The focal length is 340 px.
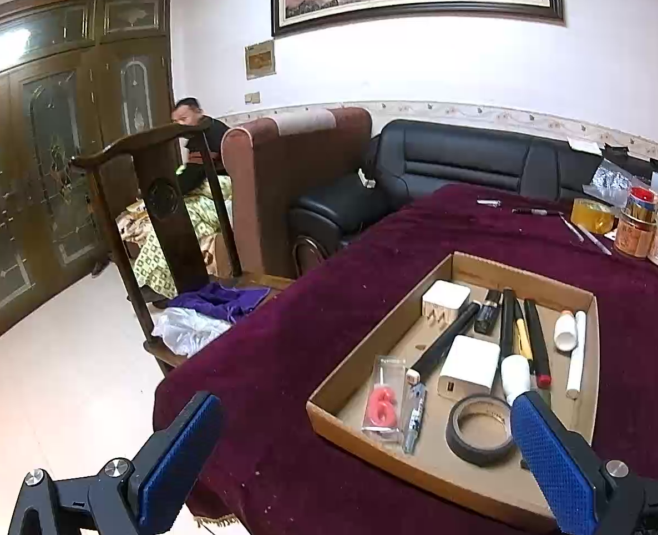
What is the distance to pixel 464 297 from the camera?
36.3cm

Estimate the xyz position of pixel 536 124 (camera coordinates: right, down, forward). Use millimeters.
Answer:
(1079, -801, 1459)

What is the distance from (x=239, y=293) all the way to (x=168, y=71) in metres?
2.927

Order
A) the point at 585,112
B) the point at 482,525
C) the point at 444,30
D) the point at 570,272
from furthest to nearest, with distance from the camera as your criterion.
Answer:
1. the point at 444,30
2. the point at 585,112
3. the point at 570,272
4. the point at 482,525

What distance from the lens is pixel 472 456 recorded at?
7.95 inches

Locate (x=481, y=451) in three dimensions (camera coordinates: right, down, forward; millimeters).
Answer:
(107, 130, 198)

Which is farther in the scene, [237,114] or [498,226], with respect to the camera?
[237,114]

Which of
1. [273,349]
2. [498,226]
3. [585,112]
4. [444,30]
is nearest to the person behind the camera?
[273,349]

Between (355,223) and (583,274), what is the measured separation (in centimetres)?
113.1

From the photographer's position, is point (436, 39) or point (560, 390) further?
point (436, 39)

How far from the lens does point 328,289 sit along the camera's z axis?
1.424 feet

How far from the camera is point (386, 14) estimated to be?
5.208 ft

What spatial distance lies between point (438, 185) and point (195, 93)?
2.452m

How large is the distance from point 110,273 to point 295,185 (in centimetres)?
180.7

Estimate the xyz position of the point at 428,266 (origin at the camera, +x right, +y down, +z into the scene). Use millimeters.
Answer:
(141, -2, 473)

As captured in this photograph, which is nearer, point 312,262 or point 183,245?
point 183,245

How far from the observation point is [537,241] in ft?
1.763

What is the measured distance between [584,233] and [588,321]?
0.382m

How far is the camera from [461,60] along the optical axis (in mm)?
1529

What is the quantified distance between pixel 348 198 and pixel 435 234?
3.368 ft

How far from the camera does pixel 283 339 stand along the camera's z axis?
0.352 metres

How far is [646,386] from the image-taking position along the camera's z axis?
0.224 metres

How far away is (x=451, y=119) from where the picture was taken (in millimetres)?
1724
